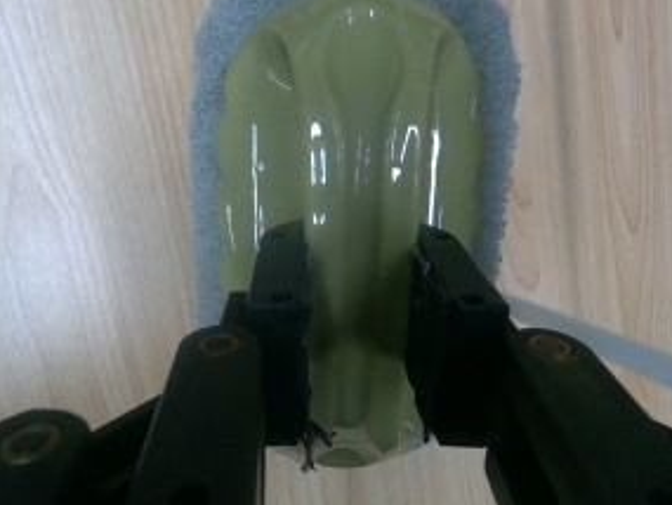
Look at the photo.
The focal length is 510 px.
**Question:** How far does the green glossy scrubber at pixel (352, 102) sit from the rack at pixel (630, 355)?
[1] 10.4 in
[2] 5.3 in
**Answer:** 1

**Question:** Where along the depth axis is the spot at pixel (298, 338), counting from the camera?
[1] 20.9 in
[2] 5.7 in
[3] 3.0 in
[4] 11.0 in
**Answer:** 3

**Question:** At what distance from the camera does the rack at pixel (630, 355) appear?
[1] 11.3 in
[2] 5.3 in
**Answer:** 1

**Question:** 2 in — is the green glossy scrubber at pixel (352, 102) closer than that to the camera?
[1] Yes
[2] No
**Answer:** 2

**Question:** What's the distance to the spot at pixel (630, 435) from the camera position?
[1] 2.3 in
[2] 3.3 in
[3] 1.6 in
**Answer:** 1

